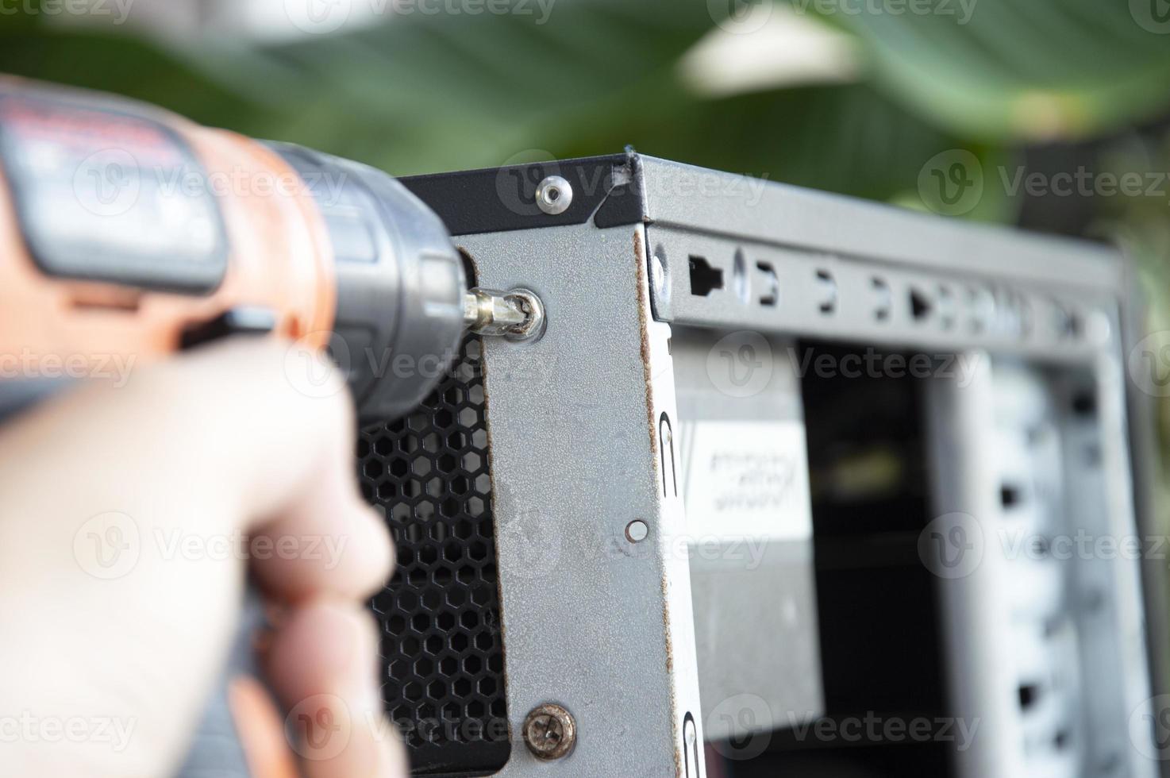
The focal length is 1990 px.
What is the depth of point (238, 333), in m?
0.234
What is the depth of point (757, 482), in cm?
35.8
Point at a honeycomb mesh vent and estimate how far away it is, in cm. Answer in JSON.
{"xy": [442, 578], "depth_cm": 32.9}
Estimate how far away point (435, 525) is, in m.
0.328
